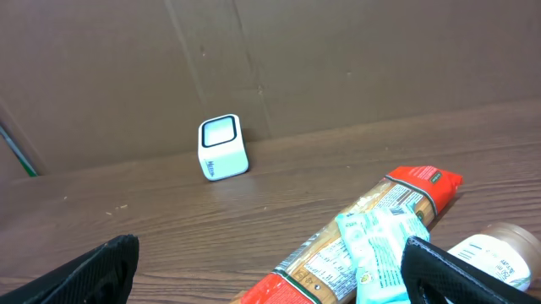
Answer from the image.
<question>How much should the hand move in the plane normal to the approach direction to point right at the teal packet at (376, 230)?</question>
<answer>10.1 cm to the right / 10.4 cm down</answer>
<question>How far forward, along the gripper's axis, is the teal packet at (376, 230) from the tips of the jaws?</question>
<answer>13.1 cm</answer>
